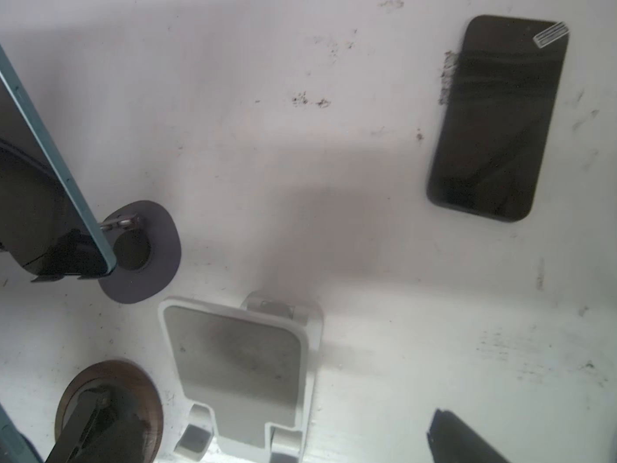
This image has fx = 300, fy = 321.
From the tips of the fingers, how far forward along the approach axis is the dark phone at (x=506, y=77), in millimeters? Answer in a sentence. Looking down the gripper's axis, the fingertips are behind the dark phone at (x=506, y=77) by 199 millimeters.
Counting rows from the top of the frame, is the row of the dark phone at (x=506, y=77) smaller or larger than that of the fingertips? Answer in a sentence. The row number is smaller for the dark phone at (x=506, y=77).
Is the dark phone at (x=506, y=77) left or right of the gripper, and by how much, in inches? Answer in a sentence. Lining my fingers up with the dark phone at (x=506, y=77) takes a sideways move of 6.5 inches to the right.
